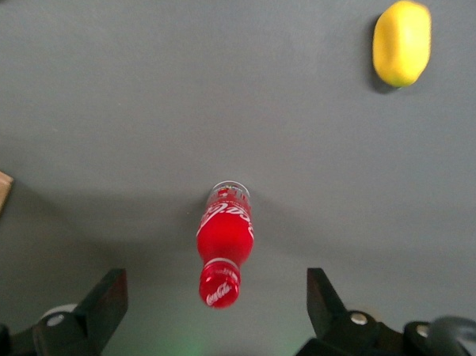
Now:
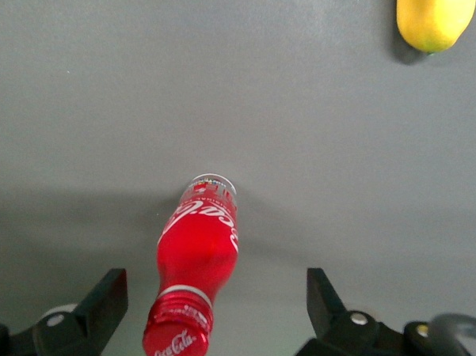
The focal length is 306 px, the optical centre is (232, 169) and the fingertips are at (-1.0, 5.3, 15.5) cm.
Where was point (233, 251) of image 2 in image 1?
[250, 238]
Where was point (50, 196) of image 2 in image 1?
[104, 199]
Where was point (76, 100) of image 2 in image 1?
[124, 124]
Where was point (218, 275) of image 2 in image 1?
[243, 252]
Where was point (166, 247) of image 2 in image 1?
[205, 235]
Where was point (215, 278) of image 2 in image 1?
[241, 254]
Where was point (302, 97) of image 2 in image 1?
[301, 120]
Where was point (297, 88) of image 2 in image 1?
[297, 113]
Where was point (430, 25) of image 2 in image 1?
[398, 67]
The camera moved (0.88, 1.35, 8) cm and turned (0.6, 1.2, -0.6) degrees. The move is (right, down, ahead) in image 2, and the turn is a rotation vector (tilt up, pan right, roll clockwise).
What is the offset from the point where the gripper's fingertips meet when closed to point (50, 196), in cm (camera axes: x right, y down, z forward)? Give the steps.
Match in image 1: (104, 199)
Lens distortion: small
Without the rotation = (104, 199) rotated by (-0.6, -1.2, 0.6) degrees = (96, 201)
Parallax in x = 96 - 50 = 46 px
Pixels from centre = 96 - 232 = -136 px
Depth = (focal length · move right - pixels from centre · move ahead) / parallax = (306 · 0.88 - (-136) · 8) / 46 = (269.28 - (-1088)) / 46 = 1357.28 / 46 = 29.5 cm
Right of the camera ≈ -17.7 cm
Down from the camera ≈ 2.6 cm
From the fingertips = (right, down, depth) - fingertips = (-17.7, 2.6, 29.5) - (-1.0, 5.3, 15.5) = (-16.7, -2.7, 14.0) cm
Is that point where the fingertips would close? no
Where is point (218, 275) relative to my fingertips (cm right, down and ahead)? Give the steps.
Match in image 1: (243, 252)
Lens distortion: small
Without the rotation = (243, 252) rotated by (-0.6, -1.2, 0.6) degrees = (236, 255)
Parallax in y = 255 - 275 = -20 px
Pixels from centre = 255 - 169 = 86 px
Depth = (focal length · move down - pixels from centre · move ahead) / parallax = (306 · 1.35 - 86 · 8) / (-20) = (413.1 - 688) / (-20) = -274.9 / (-20) = 13.7 cm
Right of the camera = (x - centre x) · depth / focal length = (218 - 232) · 13.7 / 306 = -0.6 cm
Down from the camera = (y - centre y) · depth / focal length = (275 - 169) · 13.7 / 306 = 4.7 cm
From the fingertips = (right, down, depth) - fingertips = (-0.6, 4.7, 13.7) - (-1.0, 5.3, 15.5) = (0.4, -0.6, -1.8) cm
Is that point where the fingertips would close? yes
